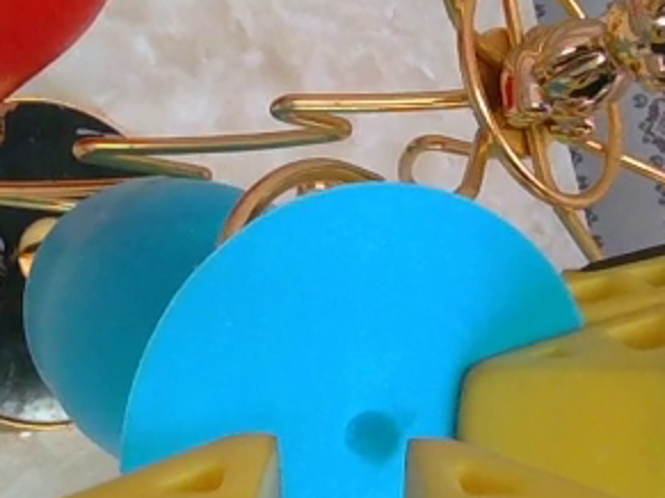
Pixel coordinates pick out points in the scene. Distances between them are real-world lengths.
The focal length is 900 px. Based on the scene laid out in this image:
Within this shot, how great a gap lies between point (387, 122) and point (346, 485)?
51.4 cm

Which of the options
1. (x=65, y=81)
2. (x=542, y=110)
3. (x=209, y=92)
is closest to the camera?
(x=542, y=110)

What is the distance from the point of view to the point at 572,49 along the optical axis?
0.213 metres

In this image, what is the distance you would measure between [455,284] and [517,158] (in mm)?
92

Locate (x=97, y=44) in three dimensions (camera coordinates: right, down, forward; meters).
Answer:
(-0.128, -0.111, 0.481)

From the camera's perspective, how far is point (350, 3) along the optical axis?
63.5cm

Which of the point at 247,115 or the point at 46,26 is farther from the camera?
the point at 247,115

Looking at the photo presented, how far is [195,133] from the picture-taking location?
0.515m

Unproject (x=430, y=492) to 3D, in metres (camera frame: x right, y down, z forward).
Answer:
(0.008, 0.021, 0.080)

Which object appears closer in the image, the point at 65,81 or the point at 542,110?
the point at 542,110

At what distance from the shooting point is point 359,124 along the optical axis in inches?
24.20

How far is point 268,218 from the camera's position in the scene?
12.6 cm

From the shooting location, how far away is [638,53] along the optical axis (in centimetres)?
20.2

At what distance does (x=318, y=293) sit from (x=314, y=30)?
1.627 ft

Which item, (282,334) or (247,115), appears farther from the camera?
(247,115)

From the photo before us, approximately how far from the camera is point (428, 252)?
0.440 ft

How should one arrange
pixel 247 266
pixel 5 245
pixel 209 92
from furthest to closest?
1. pixel 209 92
2. pixel 5 245
3. pixel 247 266

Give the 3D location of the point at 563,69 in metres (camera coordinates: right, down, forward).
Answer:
(0.056, -0.043, 0.213)

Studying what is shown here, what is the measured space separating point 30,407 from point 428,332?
310 mm

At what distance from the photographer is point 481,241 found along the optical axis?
136 mm

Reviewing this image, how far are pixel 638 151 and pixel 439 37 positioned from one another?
0.827 ft

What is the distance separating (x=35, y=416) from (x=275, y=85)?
258mm

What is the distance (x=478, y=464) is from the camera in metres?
0.085
